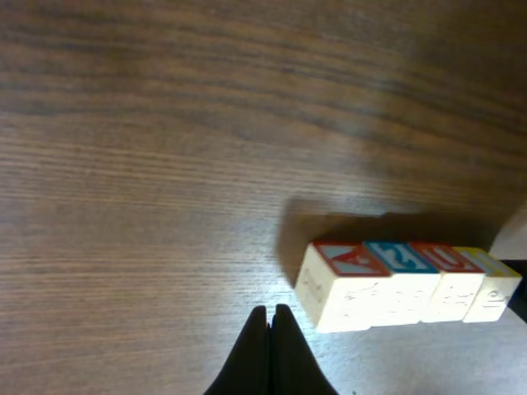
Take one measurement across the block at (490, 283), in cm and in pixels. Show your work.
Actual size ≈ 3.9 cm
Edge pixels: (486, 252), (495, 320)
Size in the image = sqrt((495 - 486)^2 + (320 - 252)^2) = 69 px
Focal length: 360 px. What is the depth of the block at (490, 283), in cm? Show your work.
Distance from the camera = focal length * actual size / size in the image = 360 * 3.9 / 69 = 20.3 cm
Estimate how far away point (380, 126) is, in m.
0.163
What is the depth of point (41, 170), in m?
0.125
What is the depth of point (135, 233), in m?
0.146
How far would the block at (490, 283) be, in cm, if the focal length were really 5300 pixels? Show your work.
Distance from the camera = focal length * actual size / size in the image = 5300 * 3.9 / 69 = 299.6 cm
